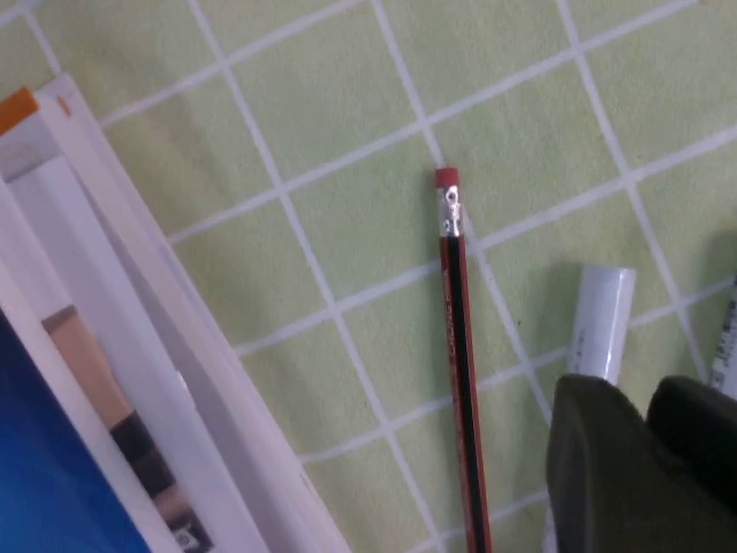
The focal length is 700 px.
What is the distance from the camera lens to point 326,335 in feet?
0.703

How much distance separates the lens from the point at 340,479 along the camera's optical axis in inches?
8.55

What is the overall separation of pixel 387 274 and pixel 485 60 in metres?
0.069

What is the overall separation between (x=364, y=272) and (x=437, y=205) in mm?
30

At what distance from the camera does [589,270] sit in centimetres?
20.6

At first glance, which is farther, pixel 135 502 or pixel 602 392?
pixel 135 502

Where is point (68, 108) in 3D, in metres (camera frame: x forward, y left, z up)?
(0.210, 0.087, 0.053)

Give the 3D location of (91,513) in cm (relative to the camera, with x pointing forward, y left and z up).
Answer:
(17.9, 6.8, -5.8)

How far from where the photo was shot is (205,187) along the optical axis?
214 mm

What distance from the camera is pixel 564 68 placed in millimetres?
205

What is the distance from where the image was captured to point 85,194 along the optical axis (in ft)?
0.628

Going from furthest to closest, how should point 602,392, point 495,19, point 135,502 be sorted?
1. point 495,19
2. point 135,502
3. point 602,392

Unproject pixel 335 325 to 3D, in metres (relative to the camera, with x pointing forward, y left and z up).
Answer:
(0.214, 0.008, -0.012)

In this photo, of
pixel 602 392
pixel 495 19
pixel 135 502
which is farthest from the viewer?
pixel 495 19

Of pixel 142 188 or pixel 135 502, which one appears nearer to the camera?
pixel 135 502

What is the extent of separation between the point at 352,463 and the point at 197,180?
10.0cm

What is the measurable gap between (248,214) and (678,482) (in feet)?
0.518

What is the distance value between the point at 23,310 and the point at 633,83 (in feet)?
0.588

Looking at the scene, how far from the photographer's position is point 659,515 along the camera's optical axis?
7.0cm

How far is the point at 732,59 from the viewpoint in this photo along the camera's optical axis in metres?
0.202

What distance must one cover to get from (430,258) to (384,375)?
38 millimetres

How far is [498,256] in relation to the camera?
210 mm

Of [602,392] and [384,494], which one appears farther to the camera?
[384,494]
